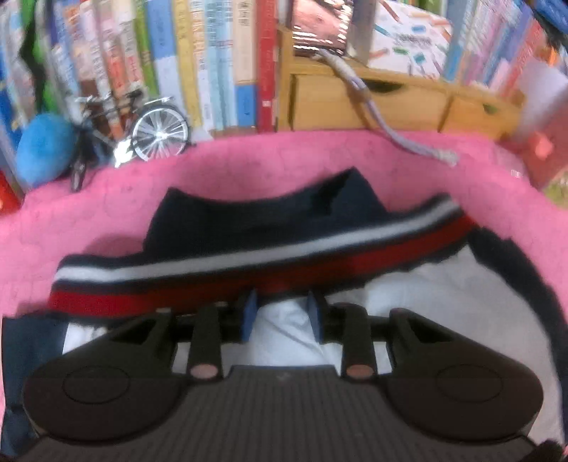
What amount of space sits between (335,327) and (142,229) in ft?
0.553

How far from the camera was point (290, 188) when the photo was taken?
235 millimetres

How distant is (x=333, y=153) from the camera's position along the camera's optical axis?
27.3 cm

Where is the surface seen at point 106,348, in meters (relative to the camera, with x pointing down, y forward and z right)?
(0.036, 0.061, -0.053)

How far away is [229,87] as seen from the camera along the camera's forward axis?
272mm

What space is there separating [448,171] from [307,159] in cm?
19.0

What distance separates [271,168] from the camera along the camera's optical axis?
0.250 m

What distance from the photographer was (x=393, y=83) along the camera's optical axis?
0.279 meters

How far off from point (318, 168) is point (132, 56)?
237 mm

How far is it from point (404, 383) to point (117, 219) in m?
0.228

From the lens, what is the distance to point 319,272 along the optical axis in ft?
0.490

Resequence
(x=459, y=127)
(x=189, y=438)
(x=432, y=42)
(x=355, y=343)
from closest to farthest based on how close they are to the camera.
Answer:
(x=189, y=438) < (x=355, y=343) < (x=432, y=42) < (x=459, y=127)

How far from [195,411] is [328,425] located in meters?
0.029

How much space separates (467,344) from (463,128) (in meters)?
0.430

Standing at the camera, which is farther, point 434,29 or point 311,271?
point 434,29

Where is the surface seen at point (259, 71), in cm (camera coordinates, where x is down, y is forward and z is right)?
(-17.6, 25.9, -2.7)

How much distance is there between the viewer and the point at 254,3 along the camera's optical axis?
199mm

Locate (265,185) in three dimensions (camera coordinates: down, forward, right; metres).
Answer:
(-0.040, 0.234, -0.016)

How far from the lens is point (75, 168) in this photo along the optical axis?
21.4 cm

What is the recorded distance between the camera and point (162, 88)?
0.803 ft

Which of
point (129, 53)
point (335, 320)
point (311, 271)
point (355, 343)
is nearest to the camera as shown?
point (355, 343)

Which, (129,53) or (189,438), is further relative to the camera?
(129,53)
